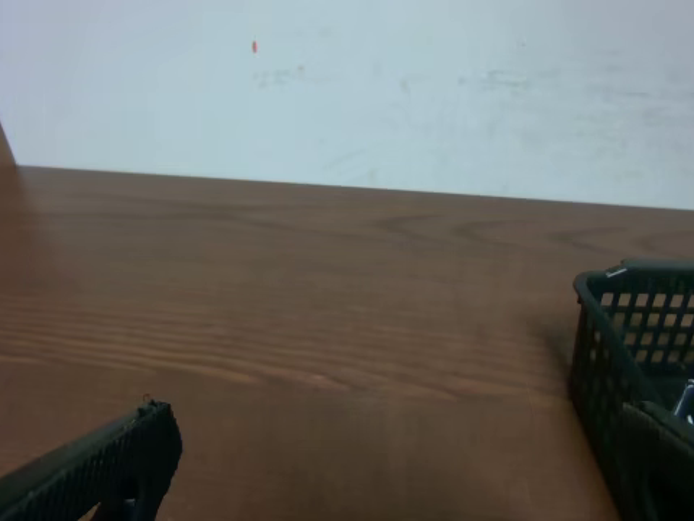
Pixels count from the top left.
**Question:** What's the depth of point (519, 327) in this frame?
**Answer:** 37.3 cm.

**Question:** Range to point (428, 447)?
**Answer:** 28.1 cm.

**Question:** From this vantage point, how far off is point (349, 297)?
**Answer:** 41.5 cm.

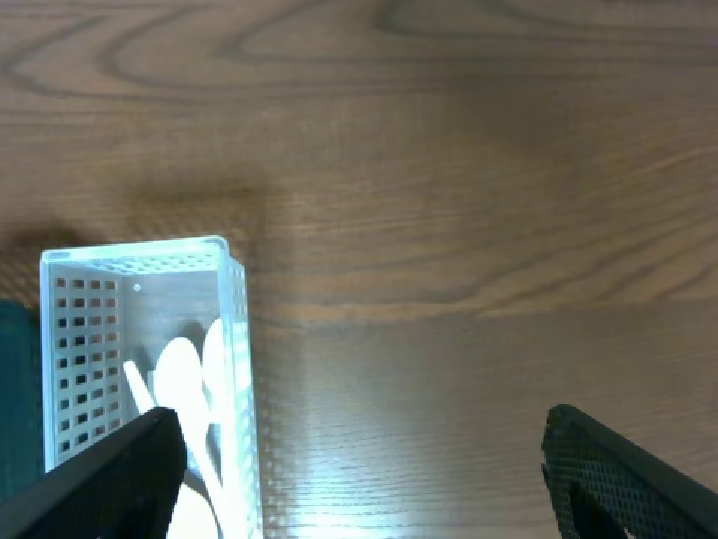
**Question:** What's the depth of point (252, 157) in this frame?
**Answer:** 40.6 cm.

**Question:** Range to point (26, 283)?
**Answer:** 40.0 cm.

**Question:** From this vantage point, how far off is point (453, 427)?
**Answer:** 38.5 cm.

